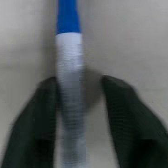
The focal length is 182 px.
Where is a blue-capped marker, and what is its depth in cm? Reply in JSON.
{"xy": [69, 57], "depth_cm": 8.6}
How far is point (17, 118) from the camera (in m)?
0.069
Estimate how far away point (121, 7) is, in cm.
9.6
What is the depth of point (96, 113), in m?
0.096
